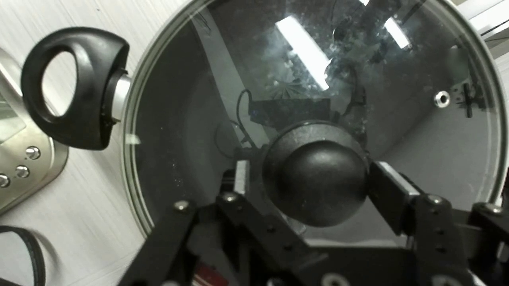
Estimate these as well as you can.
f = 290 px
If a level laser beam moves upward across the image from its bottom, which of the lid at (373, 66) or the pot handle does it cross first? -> The pot handle.
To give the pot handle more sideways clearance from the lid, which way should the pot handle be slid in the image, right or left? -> Left.
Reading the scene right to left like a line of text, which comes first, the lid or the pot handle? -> The lid.
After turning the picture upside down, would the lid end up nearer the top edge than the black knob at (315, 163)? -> No.
